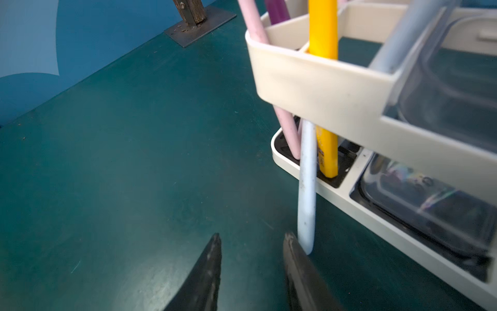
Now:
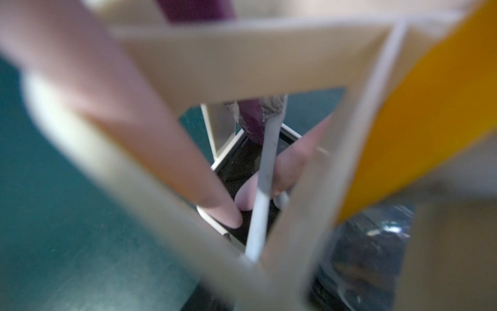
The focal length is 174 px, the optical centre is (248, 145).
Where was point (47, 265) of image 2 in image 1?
[186, 160]
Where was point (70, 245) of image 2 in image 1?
[195, 153]
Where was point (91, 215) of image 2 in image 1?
[203, 142]
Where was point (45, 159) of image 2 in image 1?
[184, 120]
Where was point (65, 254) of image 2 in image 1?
[193, 156]
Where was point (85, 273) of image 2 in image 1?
[201, 164]
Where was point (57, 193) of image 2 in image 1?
[189, 133]
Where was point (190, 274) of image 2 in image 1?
[251, 169]
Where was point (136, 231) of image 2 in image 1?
[223, 149]
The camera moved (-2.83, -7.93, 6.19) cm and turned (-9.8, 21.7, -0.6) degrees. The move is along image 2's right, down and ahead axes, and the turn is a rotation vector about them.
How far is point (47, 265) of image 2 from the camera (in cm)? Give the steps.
Match in image 1: (186, 160)
Lens distortion: small, but non-square pixels can throw off triangulation
Depth ≈ 9.8 cm
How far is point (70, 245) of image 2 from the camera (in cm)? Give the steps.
Match in image 1: (195, 153)
Lens distortion: small, but non-square pixels can throw off triangulation
Depth ≈ 10.3 cm
